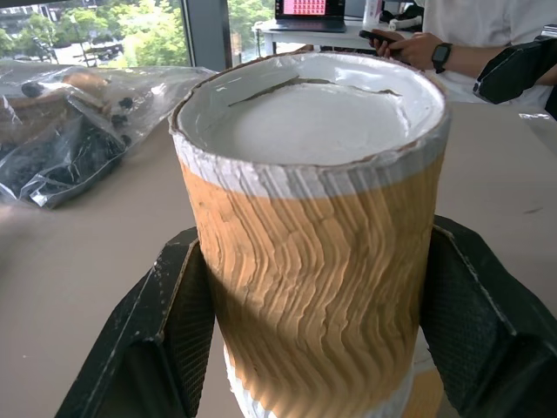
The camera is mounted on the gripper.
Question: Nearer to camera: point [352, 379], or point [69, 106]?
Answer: point [352, 379]

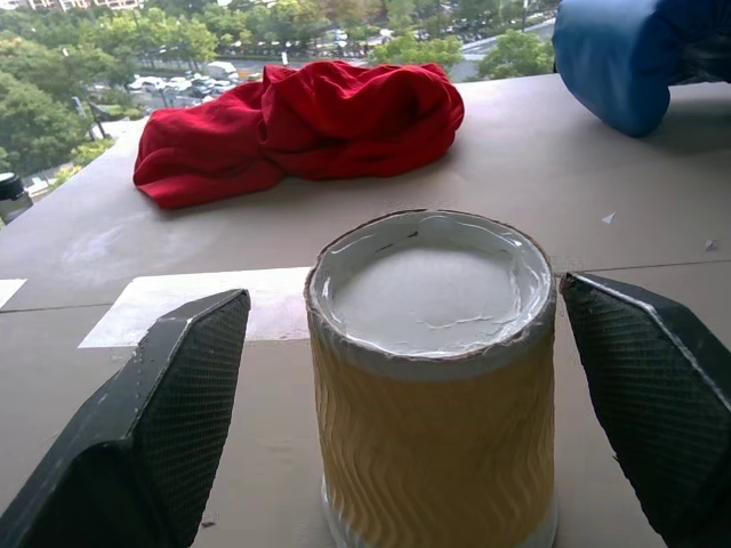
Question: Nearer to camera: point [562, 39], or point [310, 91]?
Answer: point [310, 91]

